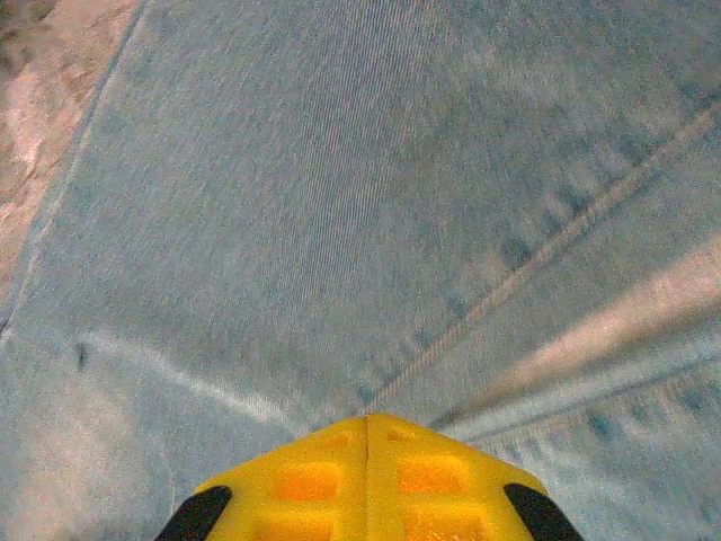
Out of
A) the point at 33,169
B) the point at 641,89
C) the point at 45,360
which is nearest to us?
the point at 641,89

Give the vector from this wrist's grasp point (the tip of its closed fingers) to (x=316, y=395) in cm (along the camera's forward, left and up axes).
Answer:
(10.2, 2.2, -2.0)

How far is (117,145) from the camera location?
0.663ft

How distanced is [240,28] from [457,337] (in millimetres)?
134

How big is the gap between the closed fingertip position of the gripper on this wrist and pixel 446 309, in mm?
70

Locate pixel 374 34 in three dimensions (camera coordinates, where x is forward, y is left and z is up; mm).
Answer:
(135, -4, 73)

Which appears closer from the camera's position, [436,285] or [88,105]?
[436,285]

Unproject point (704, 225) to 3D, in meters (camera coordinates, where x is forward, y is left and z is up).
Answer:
(0.113, -0.089, 0.012)

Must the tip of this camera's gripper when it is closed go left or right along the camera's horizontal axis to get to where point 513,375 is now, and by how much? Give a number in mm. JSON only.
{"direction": "right", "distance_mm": 51}

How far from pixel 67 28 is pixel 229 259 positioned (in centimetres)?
12.6

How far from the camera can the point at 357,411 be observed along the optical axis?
0.616ft

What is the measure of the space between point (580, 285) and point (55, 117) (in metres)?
0.247

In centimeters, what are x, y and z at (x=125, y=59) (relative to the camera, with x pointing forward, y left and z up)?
(18.4, 10.0, 8.9)

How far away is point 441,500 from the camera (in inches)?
2.36

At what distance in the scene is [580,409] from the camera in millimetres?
143

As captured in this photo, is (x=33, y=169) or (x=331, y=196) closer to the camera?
(x=331, y=196)

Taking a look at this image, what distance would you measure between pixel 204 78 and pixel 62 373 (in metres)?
0.240

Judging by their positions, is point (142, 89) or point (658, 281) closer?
point (658, 281)

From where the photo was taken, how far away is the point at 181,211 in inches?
7.75

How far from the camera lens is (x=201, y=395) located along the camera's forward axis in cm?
23.4

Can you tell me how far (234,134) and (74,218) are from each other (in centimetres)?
12.6

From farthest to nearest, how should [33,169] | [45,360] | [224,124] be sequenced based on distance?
[45,360] > [33,169] > [224,124]

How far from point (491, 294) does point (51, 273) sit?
0.259m

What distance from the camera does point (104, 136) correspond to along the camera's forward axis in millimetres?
205

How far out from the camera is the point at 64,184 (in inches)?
9.04

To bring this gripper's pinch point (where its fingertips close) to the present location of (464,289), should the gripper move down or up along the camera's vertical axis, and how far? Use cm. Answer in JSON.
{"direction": "up", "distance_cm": 2.9}

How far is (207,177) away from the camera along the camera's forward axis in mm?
184
